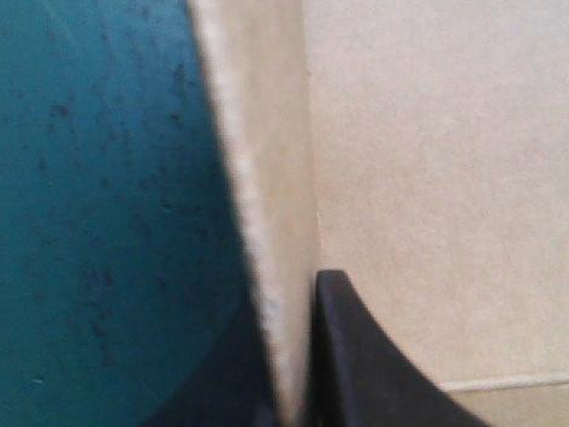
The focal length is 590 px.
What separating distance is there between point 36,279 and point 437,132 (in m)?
0.146

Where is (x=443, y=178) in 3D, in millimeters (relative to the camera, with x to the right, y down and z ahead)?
(56, -12, 209)

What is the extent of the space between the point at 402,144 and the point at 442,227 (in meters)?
0.033

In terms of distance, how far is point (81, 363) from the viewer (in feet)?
0.708

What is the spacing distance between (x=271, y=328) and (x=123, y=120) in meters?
0.125

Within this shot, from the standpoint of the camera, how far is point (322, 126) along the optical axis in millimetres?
203

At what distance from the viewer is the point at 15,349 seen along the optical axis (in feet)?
0.700

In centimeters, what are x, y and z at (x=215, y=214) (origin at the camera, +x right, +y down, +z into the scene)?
(-2.4, 0.0, 20.6)

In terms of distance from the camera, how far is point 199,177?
20.3cm

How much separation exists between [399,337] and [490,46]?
108 millimetres

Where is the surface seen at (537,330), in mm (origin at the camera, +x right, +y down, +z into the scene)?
(93, 42, 223)

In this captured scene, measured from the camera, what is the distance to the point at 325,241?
0.212m

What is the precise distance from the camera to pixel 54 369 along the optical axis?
216 millimetres

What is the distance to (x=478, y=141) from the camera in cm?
20.6

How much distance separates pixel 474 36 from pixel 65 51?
0.446 ft

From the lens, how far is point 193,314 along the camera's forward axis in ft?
0.701

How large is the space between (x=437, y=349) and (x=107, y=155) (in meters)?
0.135

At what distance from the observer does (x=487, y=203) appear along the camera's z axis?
0.695 ft
